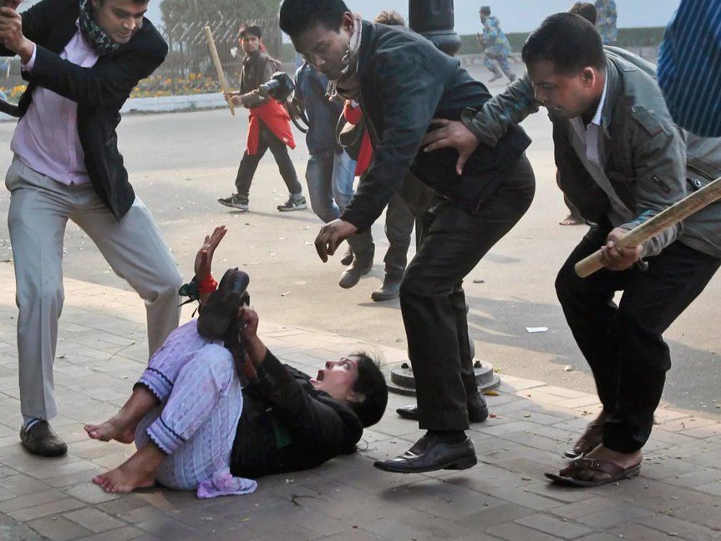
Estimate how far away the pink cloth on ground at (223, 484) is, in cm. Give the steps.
Edges: (196, 489), (257, 483)
True span ≈ 20.0 cm
Span in pixels = √((257 - 196)² + (489 - 483)²) = 61 px
Focal length ≈ 1260 px
Distance from the camera = focal length · true span / span in pixels = 1260 · 20.0 / 61 = 413.1 cm
